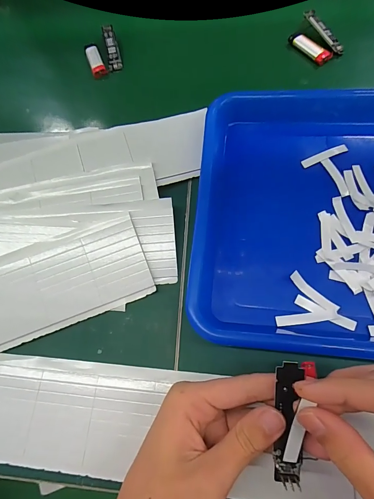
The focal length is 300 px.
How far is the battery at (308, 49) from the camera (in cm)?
36.4
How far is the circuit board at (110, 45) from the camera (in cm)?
39.8
